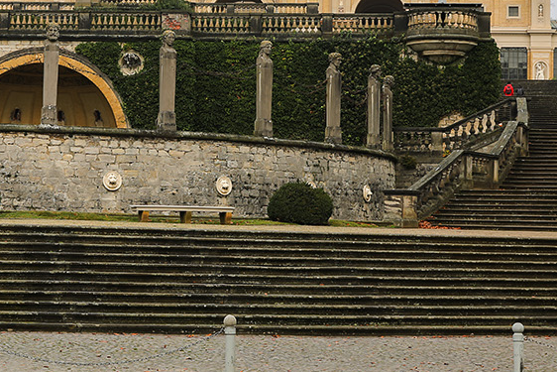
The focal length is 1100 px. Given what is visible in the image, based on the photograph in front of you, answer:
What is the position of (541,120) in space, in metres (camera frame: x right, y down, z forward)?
(8.66, -2.20, 37.12)

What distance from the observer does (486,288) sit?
62.2 feet

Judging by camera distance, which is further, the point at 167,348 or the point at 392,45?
the point at 392,45

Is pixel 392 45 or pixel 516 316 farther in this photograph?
pixel 392 45

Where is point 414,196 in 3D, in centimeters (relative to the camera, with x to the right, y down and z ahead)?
(317, 23, 2624)

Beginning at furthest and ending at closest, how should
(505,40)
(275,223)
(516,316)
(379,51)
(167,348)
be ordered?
(505,40), (379,51), (275,223), (516,316), (167,348)

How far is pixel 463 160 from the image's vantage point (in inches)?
1129

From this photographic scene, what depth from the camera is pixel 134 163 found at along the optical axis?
26305mm

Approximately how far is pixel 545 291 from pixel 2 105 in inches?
1163

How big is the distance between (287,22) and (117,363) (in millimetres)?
28623

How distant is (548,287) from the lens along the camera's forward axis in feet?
63.7

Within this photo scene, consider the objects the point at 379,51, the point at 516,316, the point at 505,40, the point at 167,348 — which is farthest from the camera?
the point at 505,40

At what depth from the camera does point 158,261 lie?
60.8 feet

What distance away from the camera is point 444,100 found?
39.5 m

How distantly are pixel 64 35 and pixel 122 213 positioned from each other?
52.4 ft

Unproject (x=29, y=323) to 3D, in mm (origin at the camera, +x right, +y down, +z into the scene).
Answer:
(-3685, 2035, 16216)

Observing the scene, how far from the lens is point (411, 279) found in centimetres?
1892

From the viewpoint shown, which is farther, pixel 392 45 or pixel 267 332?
pixel 392 45

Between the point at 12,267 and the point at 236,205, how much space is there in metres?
10.1

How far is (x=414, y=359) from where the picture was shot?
14676 mm

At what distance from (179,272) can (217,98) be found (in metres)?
22.2

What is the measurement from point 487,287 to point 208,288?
4786mm

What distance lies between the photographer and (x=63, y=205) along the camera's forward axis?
1012 inches
